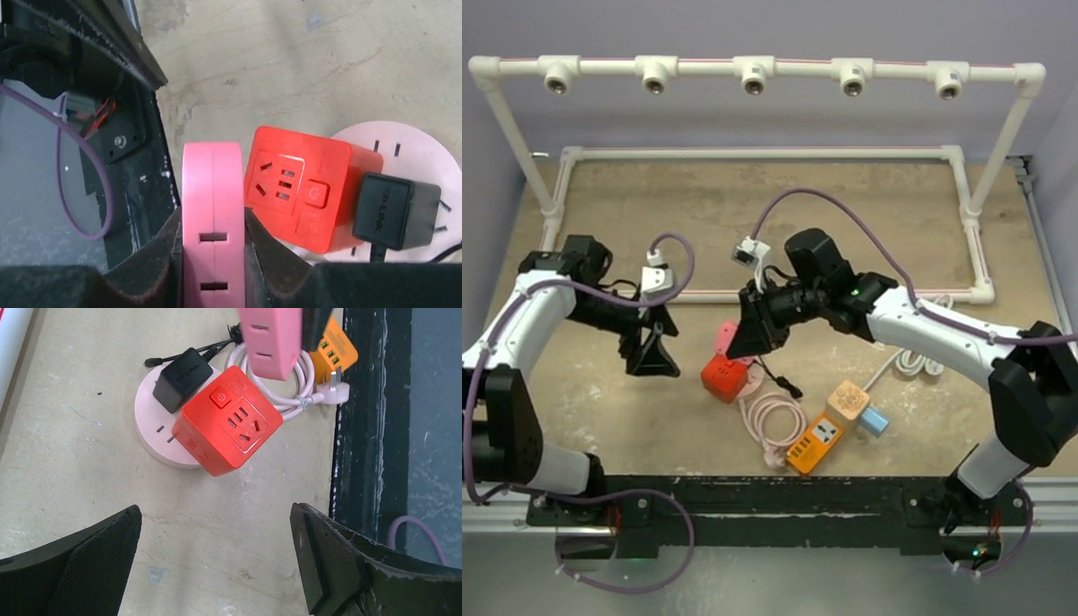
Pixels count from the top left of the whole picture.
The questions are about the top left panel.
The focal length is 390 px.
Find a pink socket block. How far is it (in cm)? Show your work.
Position in the image: (213, 204)
Opposite edges: (183, 245), (245, 244)
Apparent span = √((245 − 183)² + (245 − 244)²) = 62 px
Actual span ≈ 1.5 cm
Depth = focal length × actual span ÷ apparent span = 390 × 1.5 ÷ 62 = 9.4 cm
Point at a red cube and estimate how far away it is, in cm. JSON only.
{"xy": [299, 191], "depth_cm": 20.7}
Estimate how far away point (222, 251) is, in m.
0.10
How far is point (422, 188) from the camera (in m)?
0.19
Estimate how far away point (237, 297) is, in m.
0.10
